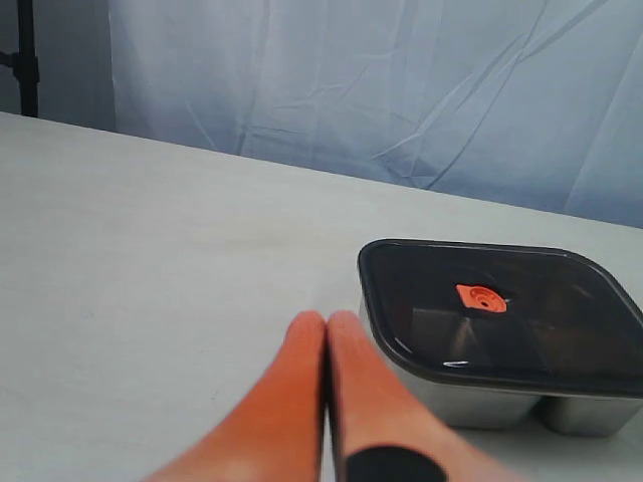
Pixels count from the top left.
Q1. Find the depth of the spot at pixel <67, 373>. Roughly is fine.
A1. The spot at pixel <67, 373> sits about 13 in away.

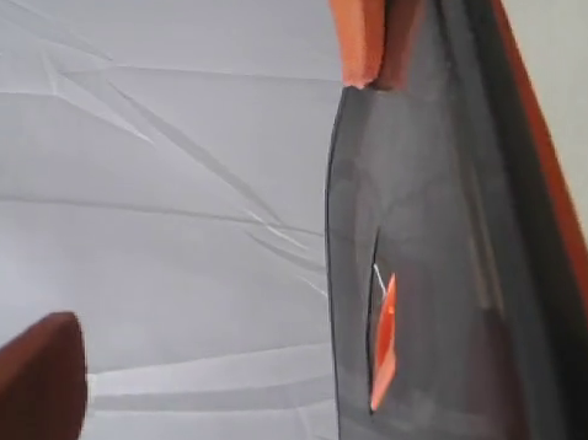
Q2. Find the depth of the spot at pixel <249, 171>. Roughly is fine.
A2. The spot at pixel <249, 171> sits about 23 in away.

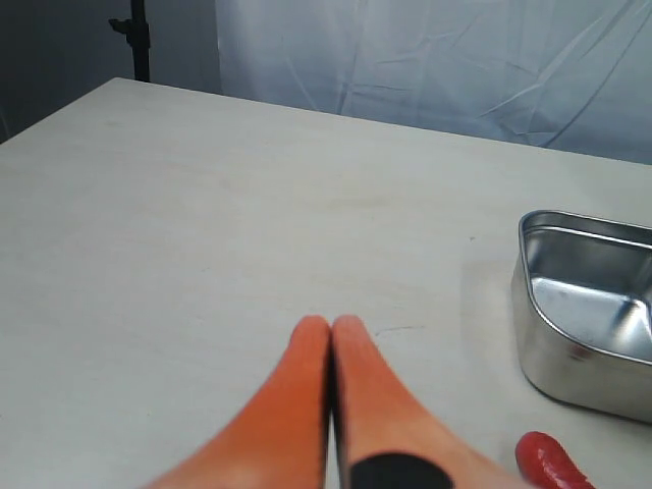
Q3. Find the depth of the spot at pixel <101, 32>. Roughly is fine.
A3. The spot at pixel <101, 32> sits about 32 in away.

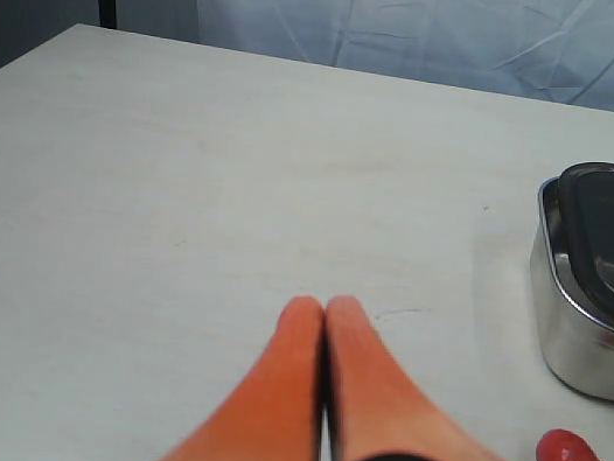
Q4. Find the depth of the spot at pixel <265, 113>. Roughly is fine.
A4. The spot at pixel <265, 113> sits about 22 in away.

